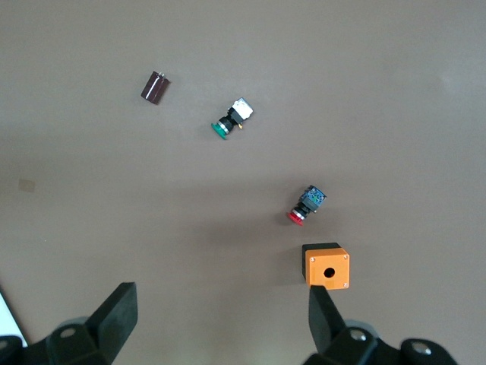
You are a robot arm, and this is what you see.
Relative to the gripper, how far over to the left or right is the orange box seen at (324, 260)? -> Maybe 17 cm to the right.
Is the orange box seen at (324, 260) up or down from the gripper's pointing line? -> It's down.
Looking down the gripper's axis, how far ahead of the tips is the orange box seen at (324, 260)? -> Approx. 38 cm.
